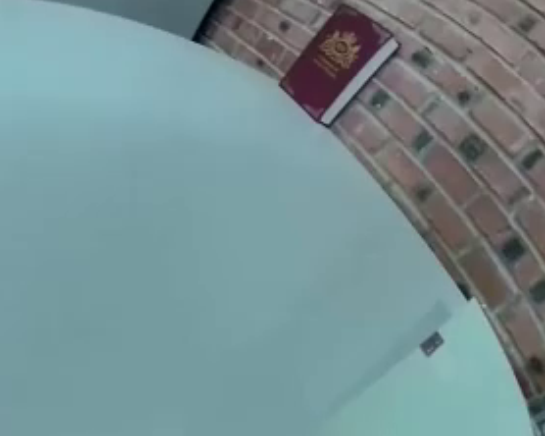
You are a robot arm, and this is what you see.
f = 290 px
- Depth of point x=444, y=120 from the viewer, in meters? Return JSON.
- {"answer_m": 0.497}
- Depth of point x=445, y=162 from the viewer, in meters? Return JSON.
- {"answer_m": 0.492}
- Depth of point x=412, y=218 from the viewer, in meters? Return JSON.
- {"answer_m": 0.524}
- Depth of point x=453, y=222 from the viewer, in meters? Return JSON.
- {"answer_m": 0.475}
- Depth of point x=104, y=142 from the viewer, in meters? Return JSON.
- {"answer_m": 0.211}
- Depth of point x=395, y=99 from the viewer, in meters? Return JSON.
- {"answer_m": 0.559}
